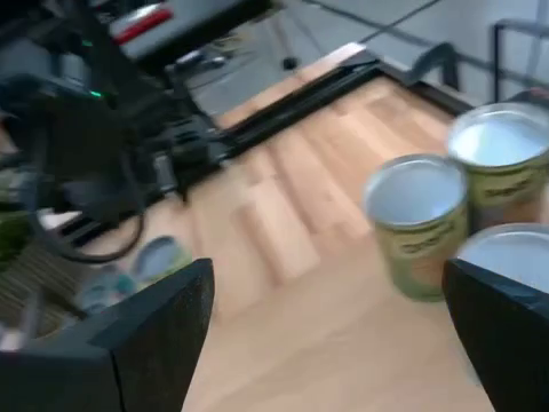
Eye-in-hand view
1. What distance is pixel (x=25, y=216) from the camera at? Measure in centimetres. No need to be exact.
49 centimetres
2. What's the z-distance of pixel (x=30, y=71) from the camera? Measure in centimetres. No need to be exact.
23 centimetres
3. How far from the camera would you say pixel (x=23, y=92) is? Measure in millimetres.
226 millimetres
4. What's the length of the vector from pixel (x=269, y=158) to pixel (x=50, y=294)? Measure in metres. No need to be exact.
0.39 metres
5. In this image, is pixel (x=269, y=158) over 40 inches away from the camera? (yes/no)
No
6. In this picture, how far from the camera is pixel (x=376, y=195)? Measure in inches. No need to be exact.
10 inches
